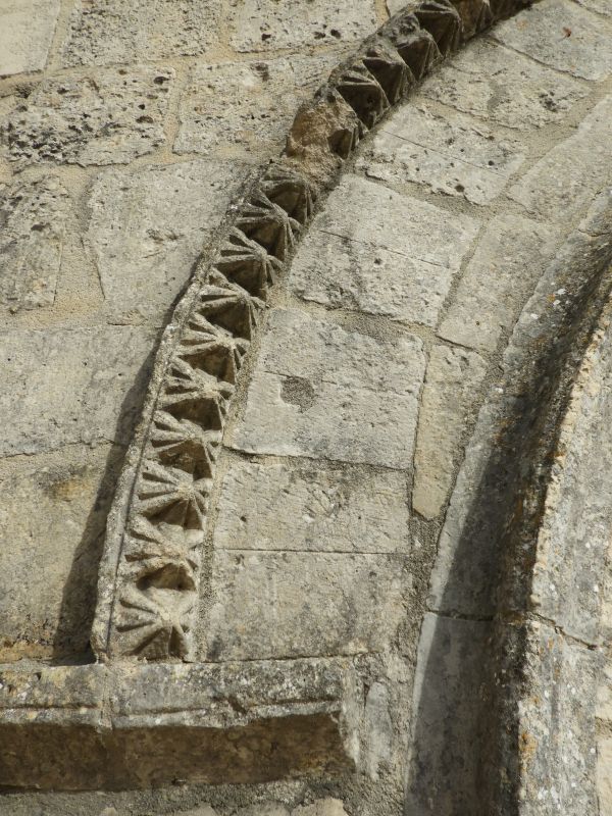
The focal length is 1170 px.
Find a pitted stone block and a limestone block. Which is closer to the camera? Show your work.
Pitted stone block: pixel (335, 391), depth ≈ 195.4 cm
Limestone block: pixel (302, 603), depth ≈ 175.3 cm
Depths: 175.3 < 195.4
Closer: limestone block
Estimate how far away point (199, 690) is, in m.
1.610
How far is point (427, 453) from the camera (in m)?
1.899
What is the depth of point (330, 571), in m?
1.780
